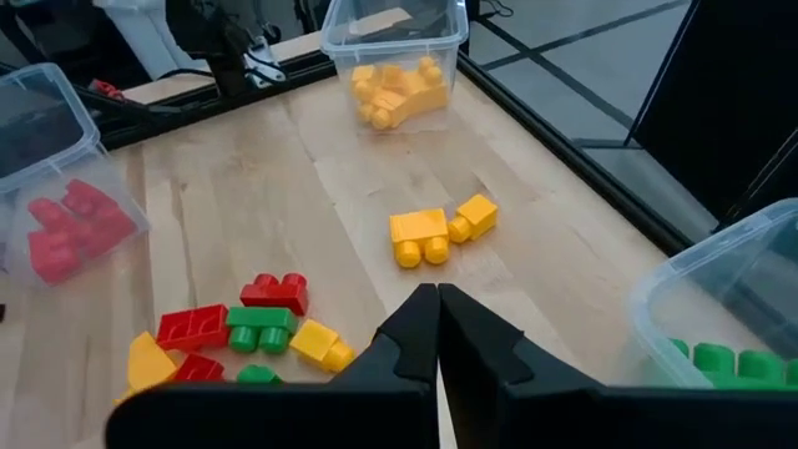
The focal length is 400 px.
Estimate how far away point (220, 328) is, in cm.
39.1
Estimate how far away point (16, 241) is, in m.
0.429
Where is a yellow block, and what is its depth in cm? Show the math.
Pixel: (419, 232)
Endpoints: (393, 243), (447, 234)
Size in pixels = √((447 − 393)² + (243 − 234)²) = 55 px
Physical size ≈ 6.0 cm
Depth = focal length × physical size ÷ size in pixels = 400 × 6.0 ÷ 55 = 43.6 cm
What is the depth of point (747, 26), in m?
1.160
